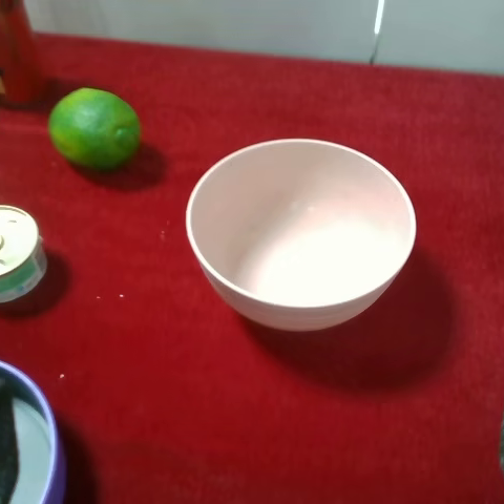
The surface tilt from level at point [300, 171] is 74 deg.
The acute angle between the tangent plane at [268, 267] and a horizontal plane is 3 deg.
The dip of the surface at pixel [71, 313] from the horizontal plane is 0 deg.
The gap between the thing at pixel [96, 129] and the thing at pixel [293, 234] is 4.0 inches.
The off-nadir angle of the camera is 40 deg.
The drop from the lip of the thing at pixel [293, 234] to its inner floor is 2.6 inches.
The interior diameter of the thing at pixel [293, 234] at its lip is 5.6 inches.
